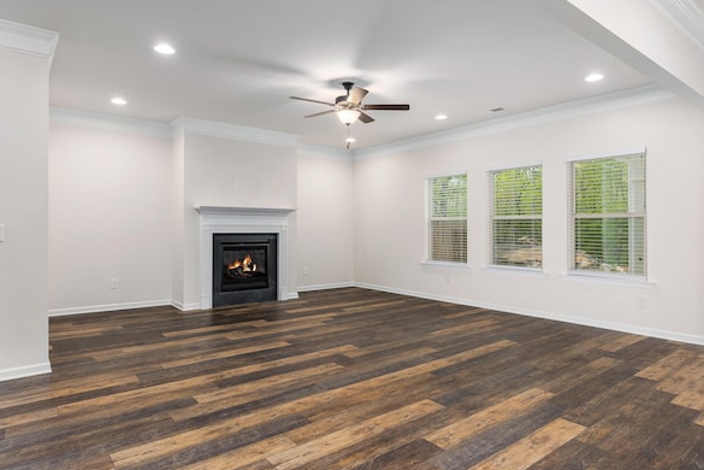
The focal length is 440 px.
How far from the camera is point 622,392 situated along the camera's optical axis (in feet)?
10.4

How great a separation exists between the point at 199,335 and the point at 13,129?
8.44ft

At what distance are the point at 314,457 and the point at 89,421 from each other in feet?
4.89

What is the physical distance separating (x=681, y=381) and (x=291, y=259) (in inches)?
215

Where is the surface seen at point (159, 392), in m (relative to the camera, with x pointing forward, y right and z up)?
(3.23, -1.39, -1.14)

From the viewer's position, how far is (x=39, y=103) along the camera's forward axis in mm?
3619

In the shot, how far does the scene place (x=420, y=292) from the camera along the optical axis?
751 centimetres

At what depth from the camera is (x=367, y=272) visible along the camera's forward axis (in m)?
8.59

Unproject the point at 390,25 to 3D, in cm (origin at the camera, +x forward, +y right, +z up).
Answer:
(339, 30, 162)

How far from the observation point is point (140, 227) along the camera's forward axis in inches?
256

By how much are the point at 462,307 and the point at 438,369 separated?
115 inches

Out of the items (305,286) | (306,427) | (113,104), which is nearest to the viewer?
(306,427)

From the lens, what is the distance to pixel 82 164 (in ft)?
19.9

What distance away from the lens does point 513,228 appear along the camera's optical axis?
6195 mm

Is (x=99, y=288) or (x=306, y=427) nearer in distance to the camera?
(x=306, y=427)

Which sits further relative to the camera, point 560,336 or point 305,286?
point 305,286

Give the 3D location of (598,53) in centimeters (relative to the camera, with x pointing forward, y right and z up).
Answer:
(383, 218, 160)

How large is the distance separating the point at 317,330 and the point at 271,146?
3.45 metres

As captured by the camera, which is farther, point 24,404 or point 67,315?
point 67,315

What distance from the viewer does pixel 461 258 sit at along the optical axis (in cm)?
695

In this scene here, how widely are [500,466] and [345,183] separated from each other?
694 cm

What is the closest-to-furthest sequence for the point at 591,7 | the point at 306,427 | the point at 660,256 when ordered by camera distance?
the point at 591,7, the point at 306,427, the point at 660,256

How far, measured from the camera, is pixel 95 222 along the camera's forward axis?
6156 millimetres
